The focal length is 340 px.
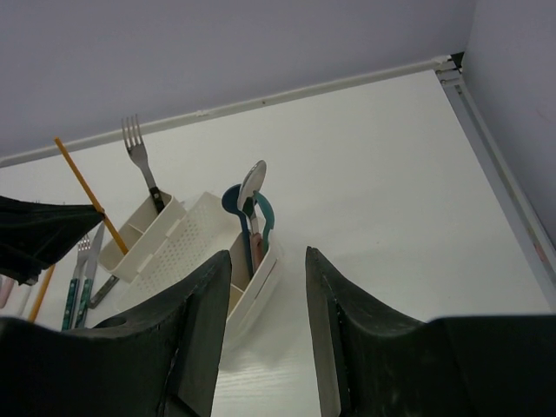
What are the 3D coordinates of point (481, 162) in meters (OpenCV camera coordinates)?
(0.324, -0.077, 0.546)

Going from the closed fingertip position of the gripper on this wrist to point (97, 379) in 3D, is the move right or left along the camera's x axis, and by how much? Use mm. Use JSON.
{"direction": "left", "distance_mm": 20}

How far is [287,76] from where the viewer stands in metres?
0.71

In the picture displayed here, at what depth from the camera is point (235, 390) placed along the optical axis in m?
0.45

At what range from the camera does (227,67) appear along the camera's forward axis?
0.68 metres

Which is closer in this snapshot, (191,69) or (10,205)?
(10,205)

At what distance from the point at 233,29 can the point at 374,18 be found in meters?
0.26

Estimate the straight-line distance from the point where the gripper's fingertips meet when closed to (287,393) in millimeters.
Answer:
355

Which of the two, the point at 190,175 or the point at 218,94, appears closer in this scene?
the point at 190,175

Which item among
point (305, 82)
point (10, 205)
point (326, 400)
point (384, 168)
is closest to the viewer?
point (326, 400)

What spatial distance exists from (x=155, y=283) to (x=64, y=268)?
0.811 feet

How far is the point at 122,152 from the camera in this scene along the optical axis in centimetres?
74.2

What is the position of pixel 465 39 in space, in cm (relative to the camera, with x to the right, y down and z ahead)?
(36.0, -33.2, 65.8)

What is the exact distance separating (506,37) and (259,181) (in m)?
0.48

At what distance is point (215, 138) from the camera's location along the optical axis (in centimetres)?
69.9

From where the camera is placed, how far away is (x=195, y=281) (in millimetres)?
103

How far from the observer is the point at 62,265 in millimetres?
619

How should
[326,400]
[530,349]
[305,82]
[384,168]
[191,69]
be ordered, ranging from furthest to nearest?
[305,82], [191,69], [384,168], [326,400], [530,349]

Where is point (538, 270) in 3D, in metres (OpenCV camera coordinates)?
(0.341, 0.079, 0.447)

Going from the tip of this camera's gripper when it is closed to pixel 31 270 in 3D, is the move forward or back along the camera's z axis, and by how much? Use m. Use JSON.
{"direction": "forward", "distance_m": 0.215}

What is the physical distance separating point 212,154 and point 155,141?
152 millimetres

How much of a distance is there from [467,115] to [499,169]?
0.12 metres

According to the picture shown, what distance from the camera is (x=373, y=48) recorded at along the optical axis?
66.4 cm

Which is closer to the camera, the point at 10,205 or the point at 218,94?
the point at 10,205

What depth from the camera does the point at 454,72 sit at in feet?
2.19

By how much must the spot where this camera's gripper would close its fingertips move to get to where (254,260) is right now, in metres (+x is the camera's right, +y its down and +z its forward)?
(-0.023, 0.038, 0.247)

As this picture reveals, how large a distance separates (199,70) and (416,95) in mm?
424
